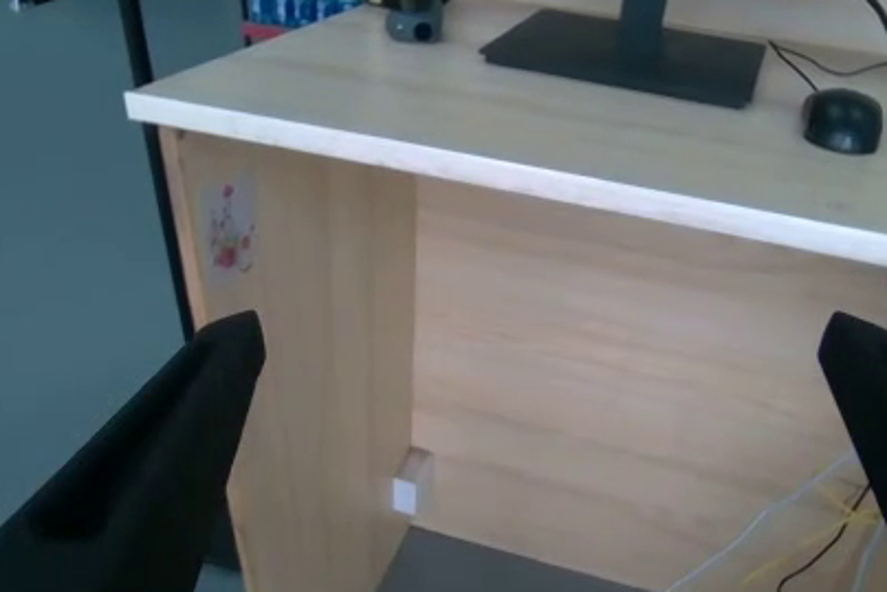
Seen from the camera, is the motion right or left when the hand shifts sideways from where the bottle seen at (282, 12) is to where the mouse seen at (844, 122) is?
Right.
When the mouse seen at (844, 122) is spotted after the bottle seen at (282, 12) during a straight side-to-side glance across the photo, toward which side, left or right, is the glance moving?
Right.
Reading the picture as a north-up map, is the mouse seen at (844, 122) further south than the bottle seen at (282, 12)?
Yes.
If a second camera were placed far out along the first camera's view direction, facing back at it, which object would it see as more distant, the mouse seen at (844, 122) or the bottle seen at (282, 12)?
The mouse.
